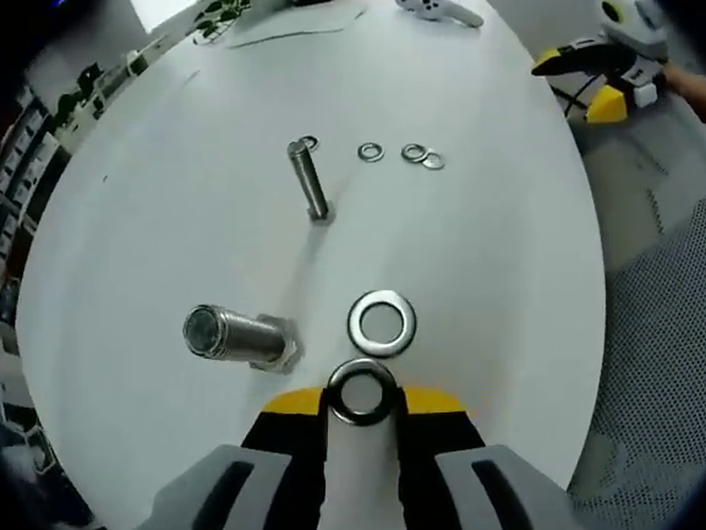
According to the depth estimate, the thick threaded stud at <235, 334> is 8.3 centimetres from the camera.
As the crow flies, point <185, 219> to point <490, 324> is 23.0 centimetres.
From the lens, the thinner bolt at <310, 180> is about 12.2 centimetres away.
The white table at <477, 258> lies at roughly 14.2 centimetres from the camera.
